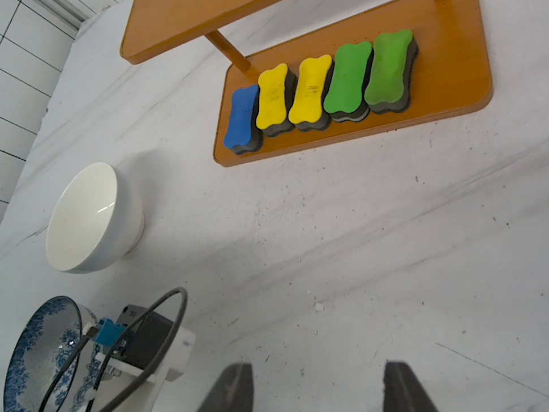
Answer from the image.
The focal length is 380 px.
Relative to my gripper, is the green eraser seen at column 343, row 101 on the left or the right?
Right.
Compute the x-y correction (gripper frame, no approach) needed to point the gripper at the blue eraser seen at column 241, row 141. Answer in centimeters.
Left 8.0 centimetres; down 6.7 centimetres.
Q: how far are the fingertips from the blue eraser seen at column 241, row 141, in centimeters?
Around 32.0 centimetres.
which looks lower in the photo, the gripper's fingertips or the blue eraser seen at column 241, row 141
The gripper's fingertips.
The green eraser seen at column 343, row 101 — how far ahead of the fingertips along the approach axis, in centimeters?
Around 27.5 centimetres.
